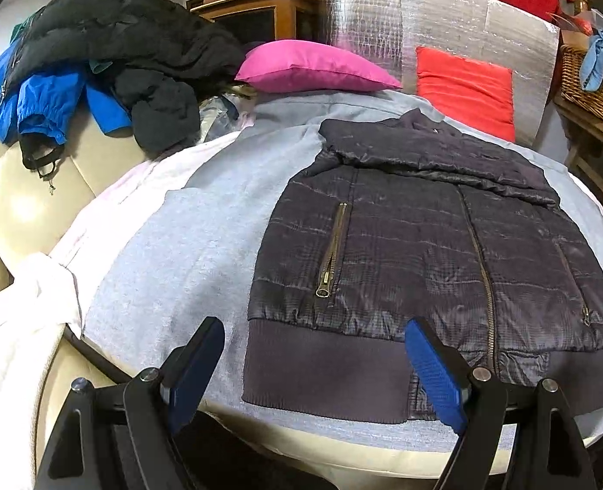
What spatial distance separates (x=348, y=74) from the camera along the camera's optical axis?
0.53 m

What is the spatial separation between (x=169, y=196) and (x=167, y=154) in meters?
0.20

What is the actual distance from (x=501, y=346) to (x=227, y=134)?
664 mm

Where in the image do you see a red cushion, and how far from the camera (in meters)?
[466, 94], 0.695 meters

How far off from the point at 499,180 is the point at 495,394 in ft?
1.38

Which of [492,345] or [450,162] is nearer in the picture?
[492,345]

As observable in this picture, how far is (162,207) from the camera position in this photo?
375mm

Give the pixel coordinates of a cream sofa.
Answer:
[19,180]

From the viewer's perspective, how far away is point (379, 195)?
0.34 meters

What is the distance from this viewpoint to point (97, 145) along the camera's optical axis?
40.0 centimetres

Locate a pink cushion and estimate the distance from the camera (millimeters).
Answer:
(314, 67), 510 millimeters

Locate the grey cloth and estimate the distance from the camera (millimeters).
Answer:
[175,254], 302 millimeters

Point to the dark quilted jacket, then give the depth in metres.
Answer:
(427, 254), 0.252 metres

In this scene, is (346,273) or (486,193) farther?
(486,193)

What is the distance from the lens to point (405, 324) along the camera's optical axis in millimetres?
199

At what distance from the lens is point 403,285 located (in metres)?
0.22

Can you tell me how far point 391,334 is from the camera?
19.7cm

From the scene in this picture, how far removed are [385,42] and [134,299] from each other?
45.62 inches

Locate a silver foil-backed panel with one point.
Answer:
[401, 24]

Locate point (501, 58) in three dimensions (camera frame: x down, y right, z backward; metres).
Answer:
(-0.749, 0.778, -0.627)

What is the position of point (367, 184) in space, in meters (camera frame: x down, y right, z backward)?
(-0.085, 0.092, -0.359)

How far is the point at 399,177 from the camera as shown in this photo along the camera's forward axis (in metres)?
0.38

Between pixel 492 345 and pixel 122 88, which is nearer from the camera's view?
pixel 492 345
